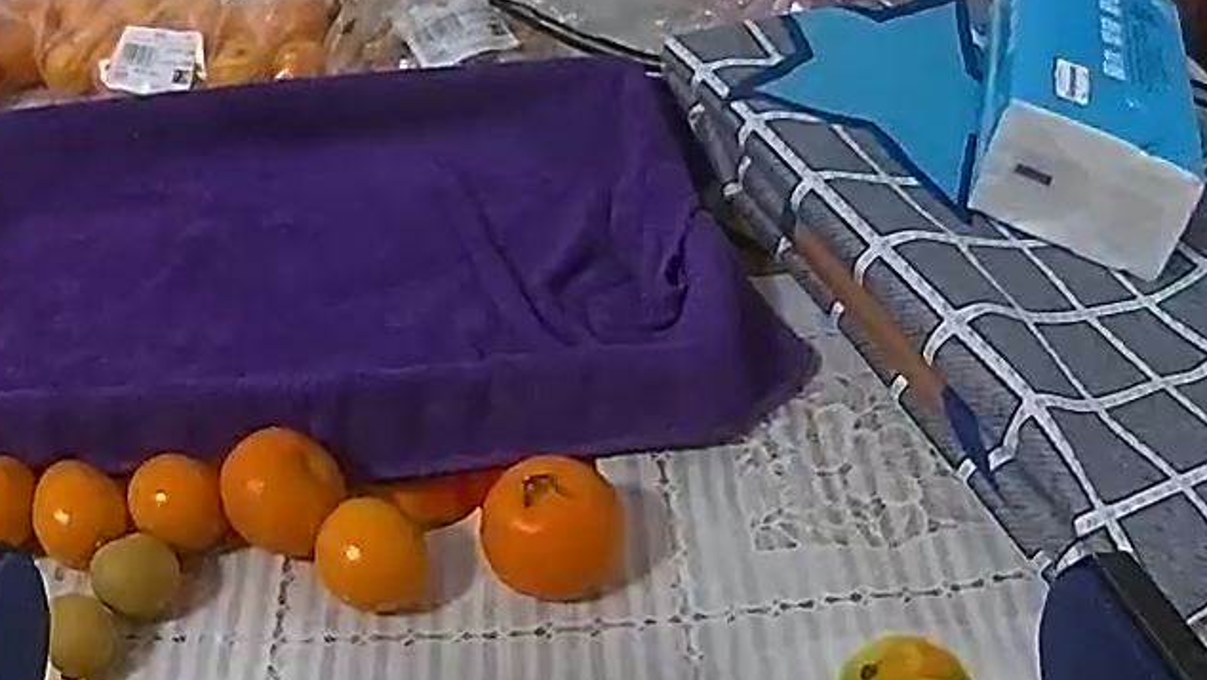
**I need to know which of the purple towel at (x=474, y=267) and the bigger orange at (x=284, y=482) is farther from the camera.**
the purple towel

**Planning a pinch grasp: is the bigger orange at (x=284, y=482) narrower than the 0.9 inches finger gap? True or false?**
false

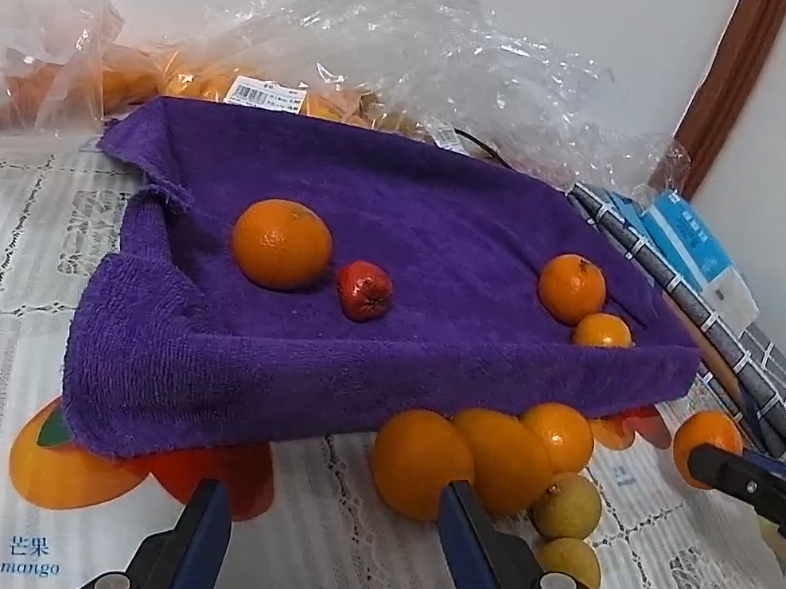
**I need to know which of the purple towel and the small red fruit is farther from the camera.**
the small red fruit

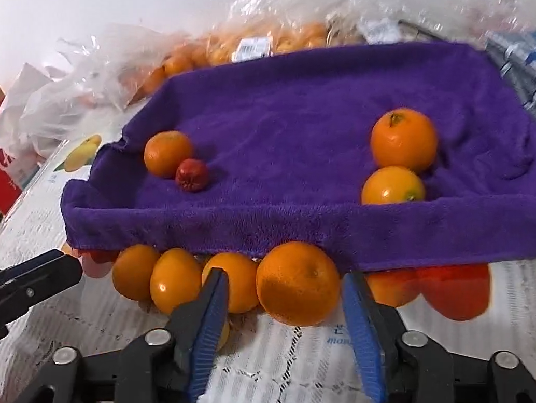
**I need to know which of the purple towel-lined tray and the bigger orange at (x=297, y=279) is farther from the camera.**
the purple towel-lined tray

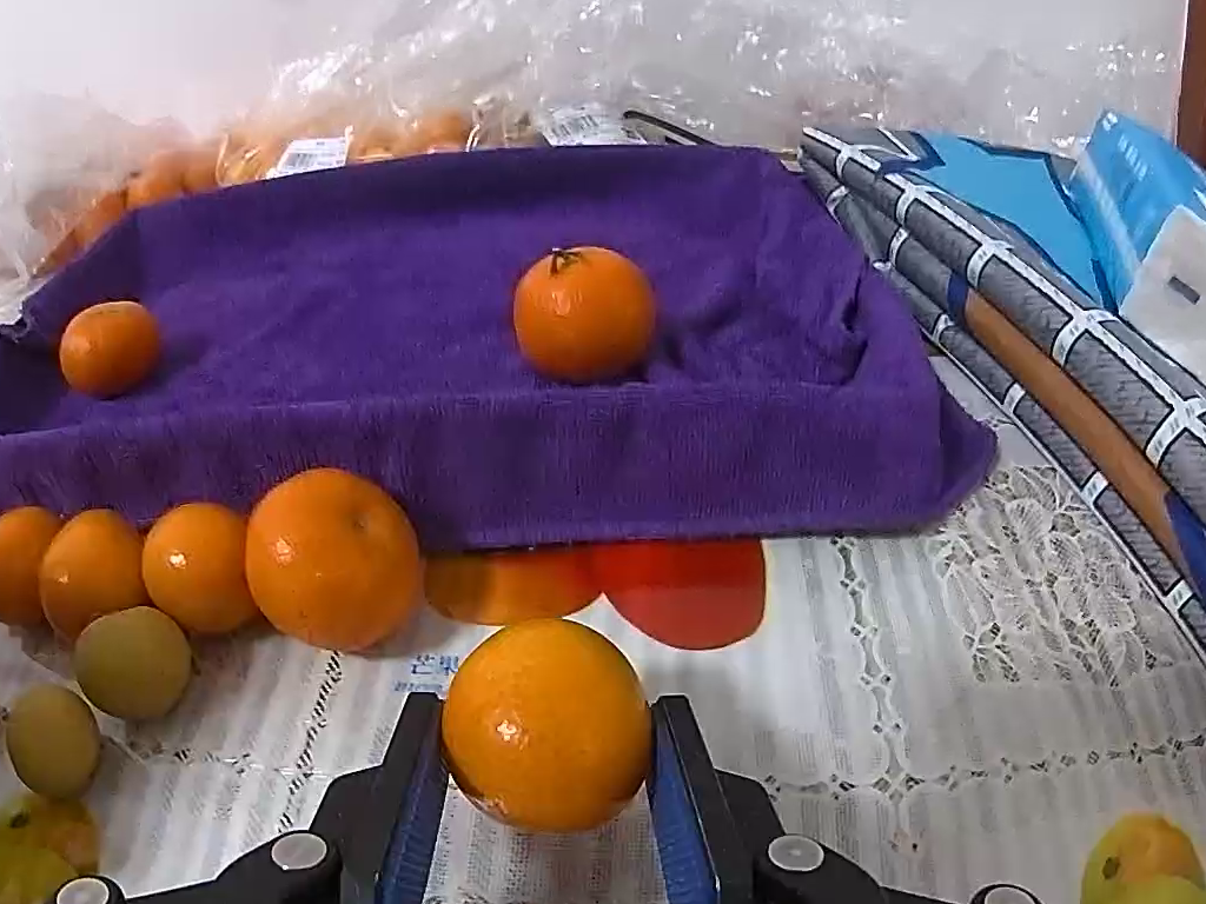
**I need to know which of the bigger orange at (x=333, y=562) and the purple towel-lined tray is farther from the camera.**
the purple towel-lined tray

